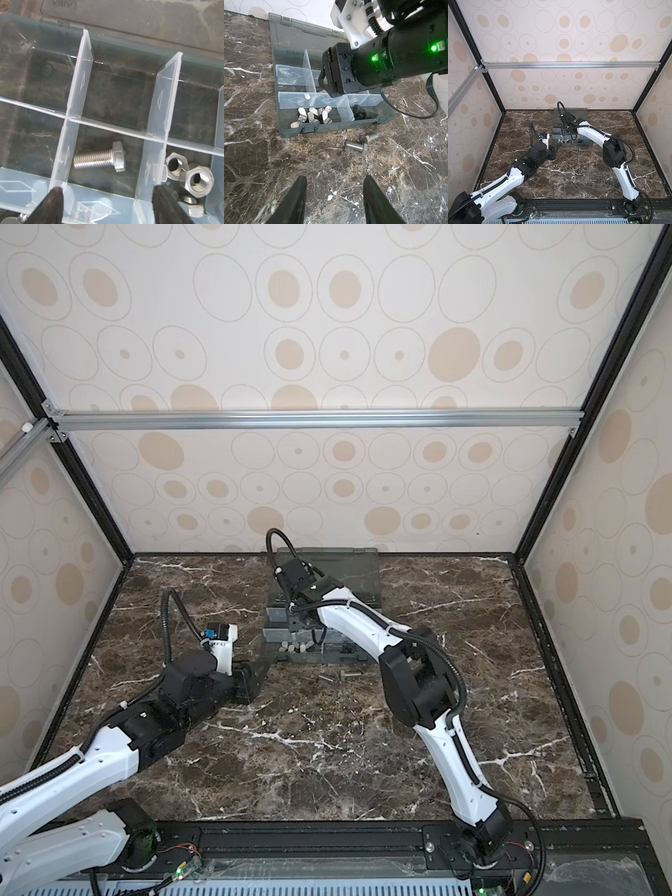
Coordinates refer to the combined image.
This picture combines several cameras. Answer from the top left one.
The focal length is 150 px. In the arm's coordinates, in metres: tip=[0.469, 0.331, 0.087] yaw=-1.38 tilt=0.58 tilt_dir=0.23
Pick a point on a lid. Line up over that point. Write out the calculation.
Lid: at (173, 7)
Spot straight below the gripper: (109, 166)
Error right in the image ≈ 0.072 m
Error up in the image ≈ 0.168 m
Image right, in the arm's axes = (cos(yaw), sin(yaw)) = (cos(-1.38), sin(-1.38)) = (0.190, -0.982)
Image up, in the arm's axes = (-sin(yaw), cos(yaw)) = (0.982, 0.190)
Move = error right · image right + error up · image up = 0.072 · (0.190, -0.982) + 0.168 · (0.982, 0.190) = (0.179, -0.039) m
New position = tip + move = (0.469, 0.331) + (0.179, -0.039) = (0.648, 0.292) m
Distance to move = √(0.179² + (-0.039)²) = 0.183 m
Lined up before moving (within 0.02 m)? 0.183 ≥ 0.02, so no
